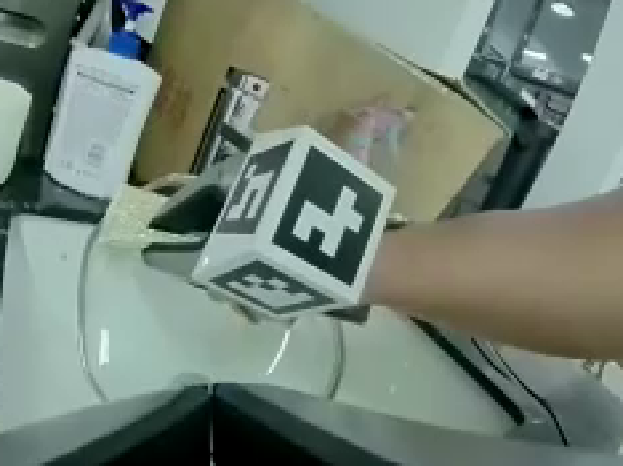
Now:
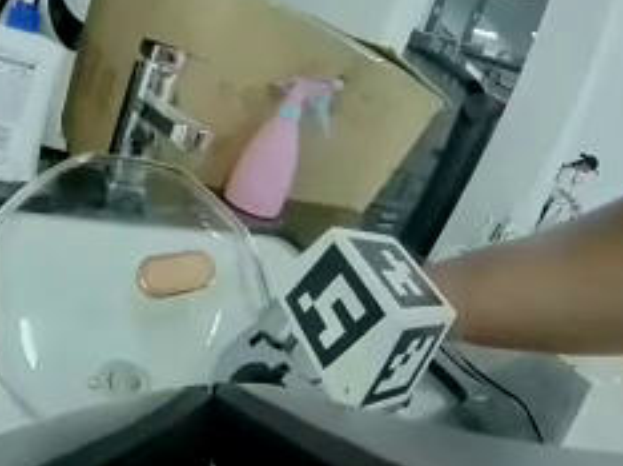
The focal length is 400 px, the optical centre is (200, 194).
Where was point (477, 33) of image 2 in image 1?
[527, 54]
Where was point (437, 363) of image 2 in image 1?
[495, 385]
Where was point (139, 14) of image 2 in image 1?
[220, 41]
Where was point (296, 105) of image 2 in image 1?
[367, 133]
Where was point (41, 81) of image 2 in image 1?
[139, 104]
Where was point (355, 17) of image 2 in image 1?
[417, 45]
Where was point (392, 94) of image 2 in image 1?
[455, 123]
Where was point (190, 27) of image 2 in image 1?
[271, 57]
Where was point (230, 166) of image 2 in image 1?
hidden
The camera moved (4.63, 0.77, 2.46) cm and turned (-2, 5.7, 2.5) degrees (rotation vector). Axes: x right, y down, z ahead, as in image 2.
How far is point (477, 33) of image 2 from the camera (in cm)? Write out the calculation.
Match in image 1: (527, 54)
Lens distortion: too large to triangulate
Estimated depth ≈ 470.3 cm
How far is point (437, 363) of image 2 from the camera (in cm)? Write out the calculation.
Match in image 1: (495, 385)
Lens distortion: too large to triangulate
Estimated depth ≈ 34.3 cm
